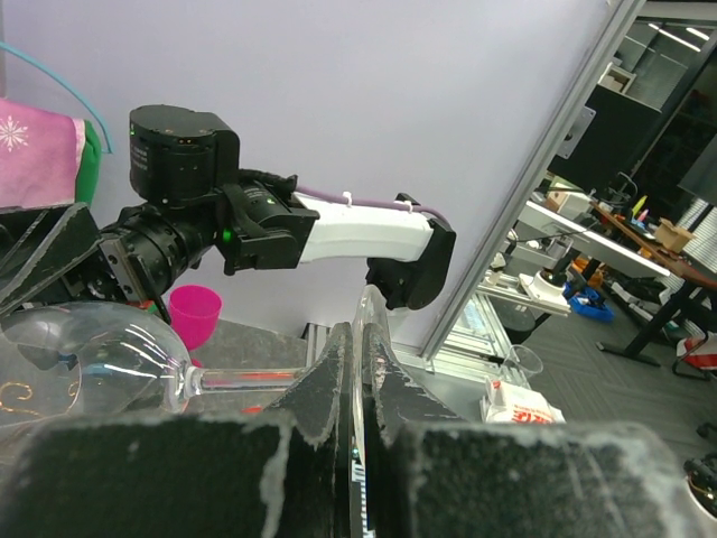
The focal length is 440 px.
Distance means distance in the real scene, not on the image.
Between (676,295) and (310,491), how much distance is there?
151.34 inches

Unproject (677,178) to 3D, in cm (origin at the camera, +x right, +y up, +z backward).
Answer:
(278.5, 80.0, -386.2)

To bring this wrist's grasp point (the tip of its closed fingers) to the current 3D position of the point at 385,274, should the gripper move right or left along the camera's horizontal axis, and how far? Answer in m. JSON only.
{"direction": "right", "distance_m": 0.029}

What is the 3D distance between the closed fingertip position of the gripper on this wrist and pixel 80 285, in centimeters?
20.4

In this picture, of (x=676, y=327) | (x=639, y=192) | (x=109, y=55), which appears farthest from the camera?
(x=639, y=192)

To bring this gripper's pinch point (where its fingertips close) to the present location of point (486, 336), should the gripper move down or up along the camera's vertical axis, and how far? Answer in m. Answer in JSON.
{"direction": "down", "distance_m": 0.173}

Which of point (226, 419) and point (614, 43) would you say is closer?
point (226, 419)

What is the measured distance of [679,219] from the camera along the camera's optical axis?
3707 mm

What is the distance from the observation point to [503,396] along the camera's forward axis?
94.4 cm

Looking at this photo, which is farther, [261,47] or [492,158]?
[492,158]

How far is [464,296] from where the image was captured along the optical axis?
3.193ft

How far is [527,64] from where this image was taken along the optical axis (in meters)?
0.734

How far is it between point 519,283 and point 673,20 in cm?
438.3

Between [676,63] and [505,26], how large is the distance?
4.673 metres

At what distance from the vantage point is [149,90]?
2.324 ft

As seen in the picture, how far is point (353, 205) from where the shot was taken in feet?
1.501

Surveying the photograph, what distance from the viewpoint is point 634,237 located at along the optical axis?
299.0 cm

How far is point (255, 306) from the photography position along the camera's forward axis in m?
0.977

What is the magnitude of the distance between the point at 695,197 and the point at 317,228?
4.310 meters

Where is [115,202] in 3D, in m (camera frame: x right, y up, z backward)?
(-0.467, 0.124, -0.812)

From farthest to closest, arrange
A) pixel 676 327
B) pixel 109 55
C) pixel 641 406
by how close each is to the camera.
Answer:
pixel 676 327
pixel 641 406
pixel 109 55

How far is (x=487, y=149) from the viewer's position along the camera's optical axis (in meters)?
0.811

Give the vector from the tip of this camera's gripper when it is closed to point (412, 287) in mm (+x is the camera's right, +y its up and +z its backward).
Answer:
(61, -4, -393)

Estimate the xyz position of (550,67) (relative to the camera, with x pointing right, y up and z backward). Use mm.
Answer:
(316, 342, -740)

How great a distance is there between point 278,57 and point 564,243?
761 mm

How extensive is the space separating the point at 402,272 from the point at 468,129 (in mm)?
380

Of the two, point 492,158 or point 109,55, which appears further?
point 492,158
